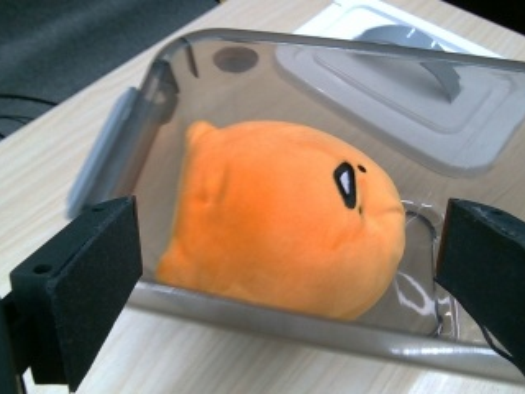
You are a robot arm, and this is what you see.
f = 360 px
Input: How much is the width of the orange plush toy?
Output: About 0.127 metres, judging by the image.
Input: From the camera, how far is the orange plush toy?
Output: It's about 0.172 metres away.
